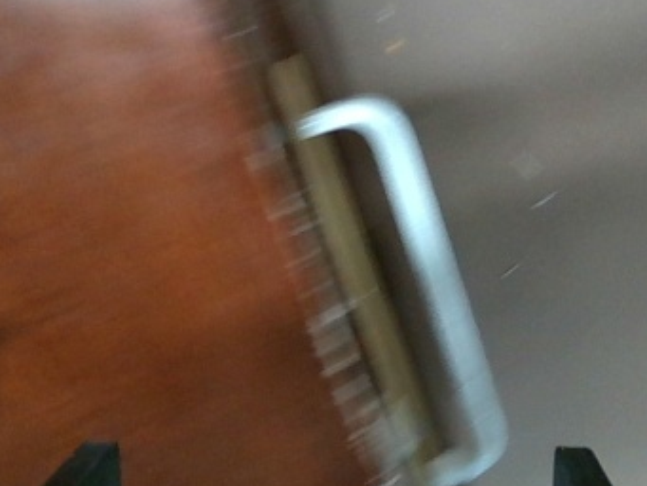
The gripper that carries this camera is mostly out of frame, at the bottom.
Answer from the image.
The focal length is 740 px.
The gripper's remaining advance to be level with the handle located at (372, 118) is 0.110m.
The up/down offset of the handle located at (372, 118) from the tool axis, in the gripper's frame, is 0.077m up.
